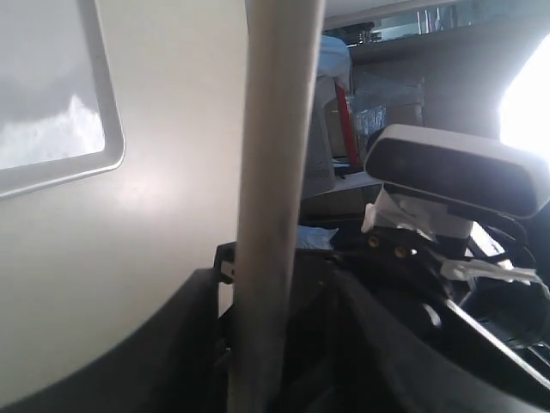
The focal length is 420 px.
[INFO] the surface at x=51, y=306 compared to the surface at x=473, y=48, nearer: The surface at x=51, y=306.
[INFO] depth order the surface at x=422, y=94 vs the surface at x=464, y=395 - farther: The surface at x=422, y=94.
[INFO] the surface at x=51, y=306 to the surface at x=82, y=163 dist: 125mm.
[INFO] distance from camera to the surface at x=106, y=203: 417mm.
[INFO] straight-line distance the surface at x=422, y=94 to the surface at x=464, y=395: 2624mm.
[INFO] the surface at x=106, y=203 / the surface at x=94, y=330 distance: 118mm.
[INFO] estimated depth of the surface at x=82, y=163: 385mm.
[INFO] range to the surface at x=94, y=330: 386mm.
